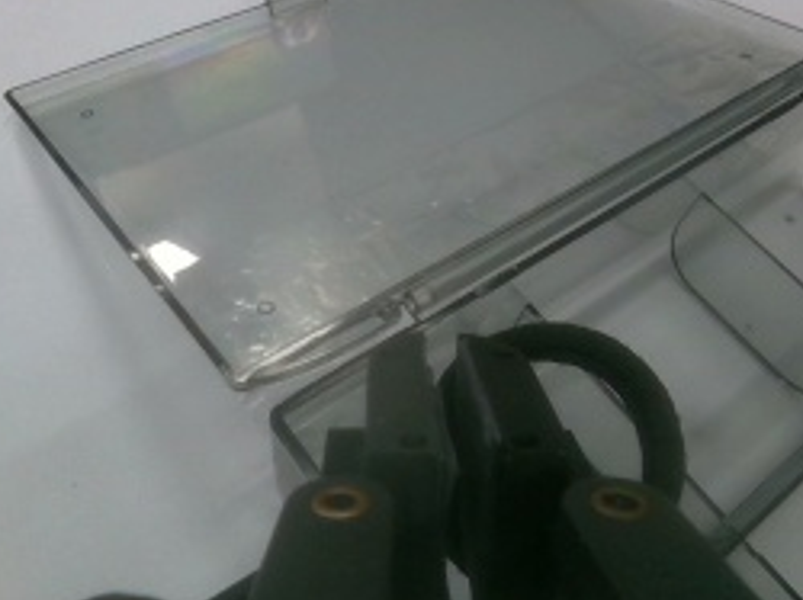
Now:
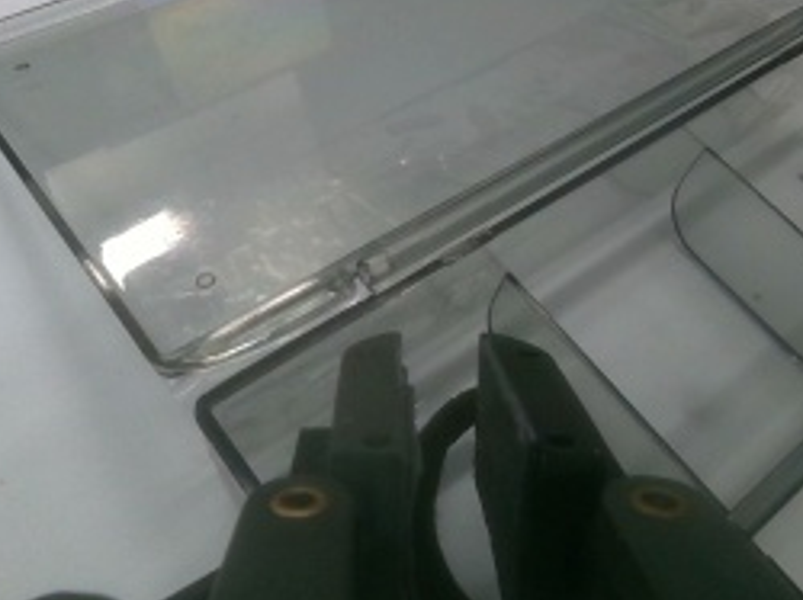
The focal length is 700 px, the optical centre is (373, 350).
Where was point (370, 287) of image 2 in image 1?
[415, 315]
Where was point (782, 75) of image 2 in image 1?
[768, 131]
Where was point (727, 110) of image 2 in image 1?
[720, 162]
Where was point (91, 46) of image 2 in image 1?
[147, 94]
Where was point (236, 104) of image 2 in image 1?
[278, 148]
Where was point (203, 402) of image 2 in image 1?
[276, 414]
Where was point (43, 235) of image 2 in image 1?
[107, 265]
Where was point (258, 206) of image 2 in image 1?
[300, 241]
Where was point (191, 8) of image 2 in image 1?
[235, 60]
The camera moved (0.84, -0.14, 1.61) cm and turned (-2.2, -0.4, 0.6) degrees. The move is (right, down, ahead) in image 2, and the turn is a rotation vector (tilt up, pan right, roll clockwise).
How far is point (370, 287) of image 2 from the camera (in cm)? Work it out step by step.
In image 1: (415, 315)
Lens distortion: small
Corrected for the turn = (415, 315) rotated by (2.2, 0.4, -0.6) degrees = (420, 288)
Disparity in x = 420 − 370 = 50 px
Pixels from centre = 420 − 373 = 47 px
Depth = (focal length × move right − pixels from centre × move ahead) ÷ disparity = (700 × 0.84 − 47 × 1.61) ÷ 50 = (588 − 75.67) ÷ 50 = 512.33 ÷ 50 = 10.2 cm
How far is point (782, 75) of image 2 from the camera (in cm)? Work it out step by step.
In image 1: (768, 131)
Lens distortion: small
Corrected for the turn = (768, 131) rotated by (2.2, 0.4, -0.6) degrees = (777, 96)
Disparity in y = 96 − 75 = 21 px
Pixels from centre = 96 − 350 = -254 px
Depth = (focal length × move down − pixels from centre × move ahead) ÷ disparity = (700 × (-0.14) − (-254) × 1.61) ÷ 21 = (-98 − (-408.94)) ÷ 21 = 310.94 ÷ 21 = 14.8 cm
